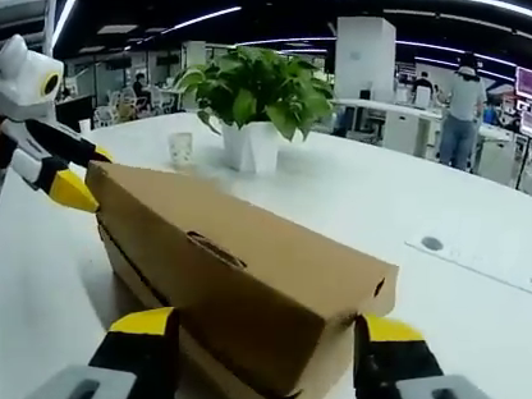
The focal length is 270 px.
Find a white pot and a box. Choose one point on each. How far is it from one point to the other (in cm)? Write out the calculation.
White pot: pixel (251, 147), depth ≈ 63.5 cm
Box: pixel (269, 292), depth ≈ 8.8 cm
Offset in the image plane ≈ 13.5 cm
Depth offset = 63.5 - 8.8 = 54.7 cm
Straight-line distance = sqrt(offset in the image plane^2 + depth offset^2) = sqrt(13.5^2 + 54.7^2) = 56.3 cm
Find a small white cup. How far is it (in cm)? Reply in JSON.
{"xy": [180, 143], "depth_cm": 68.2}
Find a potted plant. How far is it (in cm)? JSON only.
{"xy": [266, 93], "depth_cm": 57.2}
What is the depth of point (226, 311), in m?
0.100
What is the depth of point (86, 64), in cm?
503.1
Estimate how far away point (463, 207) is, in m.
0.503
